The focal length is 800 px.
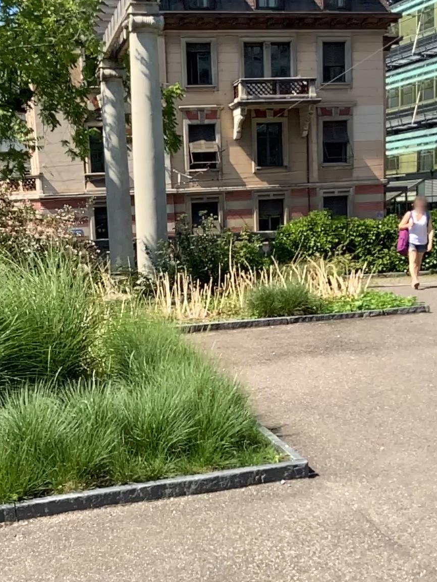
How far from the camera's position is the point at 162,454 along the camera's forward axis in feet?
14.5

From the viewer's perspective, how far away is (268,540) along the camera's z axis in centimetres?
349

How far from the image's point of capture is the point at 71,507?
4.03m

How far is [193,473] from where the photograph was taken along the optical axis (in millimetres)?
4248

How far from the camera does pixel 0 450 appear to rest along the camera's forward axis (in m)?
4.08

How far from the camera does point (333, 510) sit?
3.79m

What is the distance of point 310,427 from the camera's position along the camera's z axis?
5.00 meters
